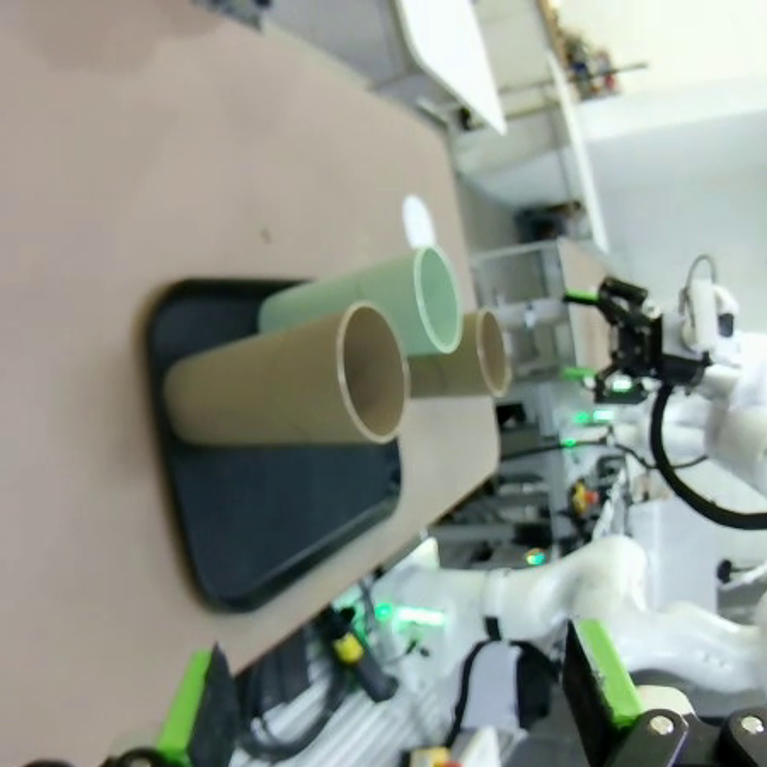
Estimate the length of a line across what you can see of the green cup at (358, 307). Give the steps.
Actual size: about 17.3 cm
Edge pixels: (257, 319), (457, 297)
Apparent size = sqrt((457 - 257)^2 + (319 - 297)^2) = 201 px
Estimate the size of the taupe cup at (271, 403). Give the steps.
Actual size: about 16.6 cm
Edge pixels: (178, 433), (404, 362)
Apparent size = sqrt((404 - 178)^2 + (433 - 362)^2) = 237 px
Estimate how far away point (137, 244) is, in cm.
42.4
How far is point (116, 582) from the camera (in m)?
0.382
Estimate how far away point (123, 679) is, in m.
0.372
